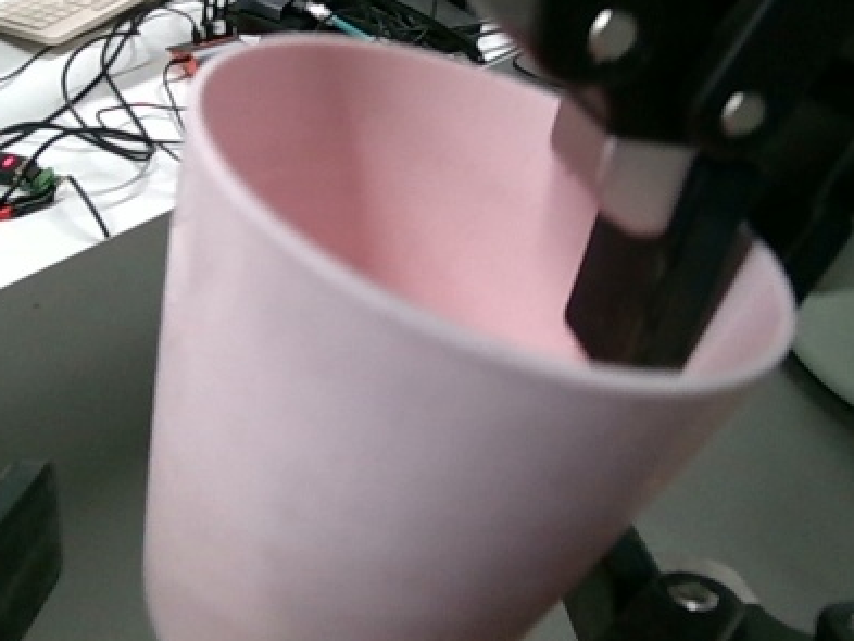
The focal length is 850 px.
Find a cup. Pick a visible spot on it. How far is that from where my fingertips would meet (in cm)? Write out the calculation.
Where the fingertips would meet: pixel (306, 514), depth ≈ 16.4 cm
Cup: pixel (377, 429), depth ≈ 9.3 cm
Forward = object depth − fingertip depth = 9.3 − 16.4 = -7.1 cm
Right of the fingertips ≈ 1.2 cm
Down from the fingertips ≈ -3.7 cm
Total distance = √(forward² + right² + down²) = √((-7.1)² + 1.2² + (-3.7)²) = 8.1 cm
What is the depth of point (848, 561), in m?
0.603
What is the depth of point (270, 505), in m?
0.106
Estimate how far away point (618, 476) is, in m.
0.097
